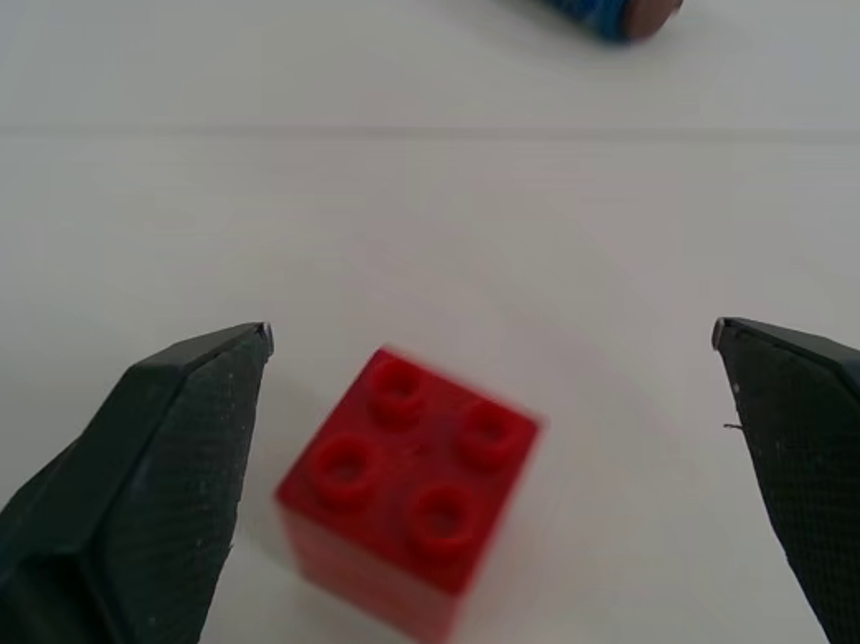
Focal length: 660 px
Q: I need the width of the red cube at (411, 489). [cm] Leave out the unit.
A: 3.3
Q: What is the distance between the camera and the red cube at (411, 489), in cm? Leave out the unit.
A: 10.4
